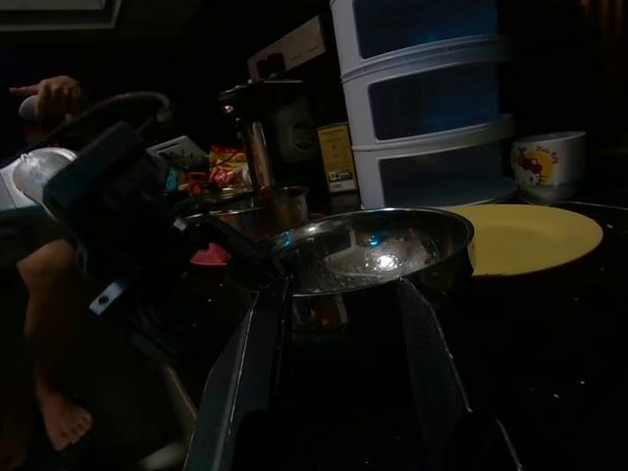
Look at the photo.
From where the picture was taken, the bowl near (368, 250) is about 12 in away.
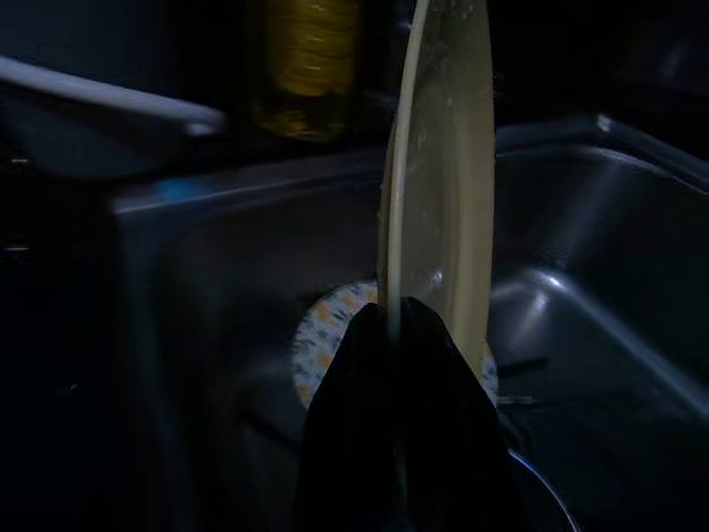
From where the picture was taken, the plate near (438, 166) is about 8 in away.
